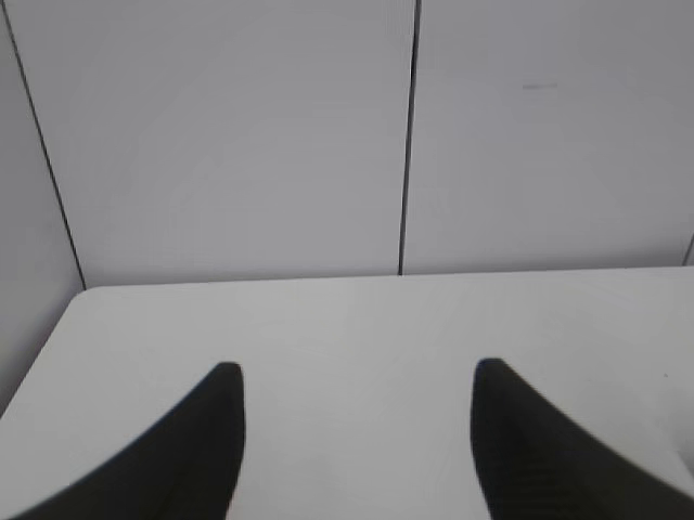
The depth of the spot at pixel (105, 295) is 58.8 centimetres.
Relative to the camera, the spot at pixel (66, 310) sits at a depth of 56.4 centimetres.
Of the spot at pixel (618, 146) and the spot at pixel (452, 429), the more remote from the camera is the spot at pixel (618, 146).
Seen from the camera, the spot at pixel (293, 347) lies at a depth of 50.5 centimetres.
